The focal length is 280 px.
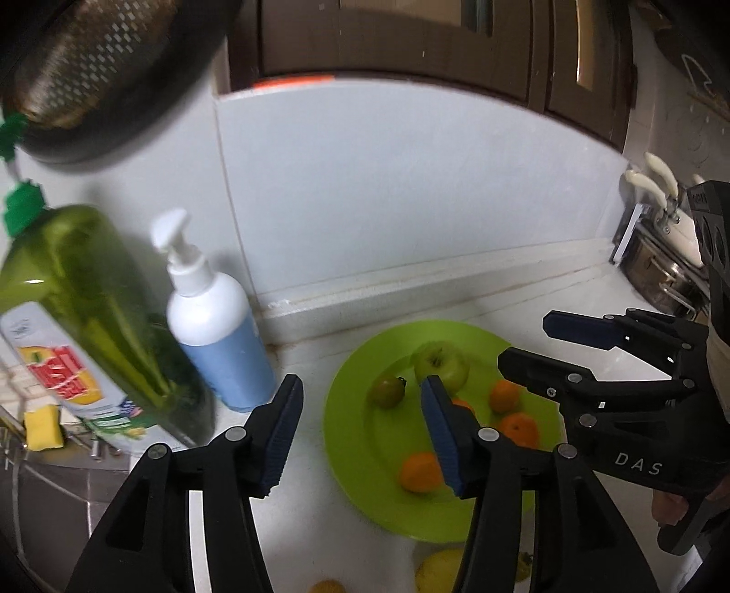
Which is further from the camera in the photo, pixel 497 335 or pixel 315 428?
pixel 497 335

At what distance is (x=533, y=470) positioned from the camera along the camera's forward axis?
6.2 centimetres

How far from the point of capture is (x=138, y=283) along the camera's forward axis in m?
0.145

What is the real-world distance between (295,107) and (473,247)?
0.828 feet

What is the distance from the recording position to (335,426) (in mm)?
215

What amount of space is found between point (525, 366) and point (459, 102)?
0.734ft

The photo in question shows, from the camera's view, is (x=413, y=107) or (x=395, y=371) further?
(x=395, y=371)

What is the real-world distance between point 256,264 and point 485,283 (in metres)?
0.281

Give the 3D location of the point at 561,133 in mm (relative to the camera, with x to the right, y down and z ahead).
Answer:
(249, -220, 231)

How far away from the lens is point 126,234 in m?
0.169

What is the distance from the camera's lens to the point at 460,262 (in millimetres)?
323

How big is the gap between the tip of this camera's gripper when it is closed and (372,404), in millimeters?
120

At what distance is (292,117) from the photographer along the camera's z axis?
0.545 feet

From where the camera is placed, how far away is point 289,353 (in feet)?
0.960

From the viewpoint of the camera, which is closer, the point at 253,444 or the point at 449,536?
the point at 253,444

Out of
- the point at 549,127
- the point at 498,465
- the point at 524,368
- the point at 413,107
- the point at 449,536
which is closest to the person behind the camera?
the point at 498,465

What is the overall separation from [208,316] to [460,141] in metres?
0.256

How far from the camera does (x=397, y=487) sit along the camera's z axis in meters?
0.182

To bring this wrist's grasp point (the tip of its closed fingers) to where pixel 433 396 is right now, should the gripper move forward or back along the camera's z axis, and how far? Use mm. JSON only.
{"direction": "back", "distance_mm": 27}

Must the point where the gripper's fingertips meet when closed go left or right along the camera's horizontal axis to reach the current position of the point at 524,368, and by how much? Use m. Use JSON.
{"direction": "right", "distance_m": 0.083}

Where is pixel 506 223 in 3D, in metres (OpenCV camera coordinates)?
(0.181, -0.109, 0.307)

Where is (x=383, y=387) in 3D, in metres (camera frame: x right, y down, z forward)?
(0.018, 0.066, 0.231)

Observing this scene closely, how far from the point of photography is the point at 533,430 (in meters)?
0.182

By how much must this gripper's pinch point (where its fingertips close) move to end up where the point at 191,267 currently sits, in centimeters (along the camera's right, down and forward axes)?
(-10.0, -6.0, 1.2)

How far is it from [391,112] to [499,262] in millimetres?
243

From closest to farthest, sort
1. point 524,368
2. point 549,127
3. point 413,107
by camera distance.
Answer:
point 524,368, point 413,107, point 549,127

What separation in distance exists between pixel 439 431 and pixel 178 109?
0.247 meters
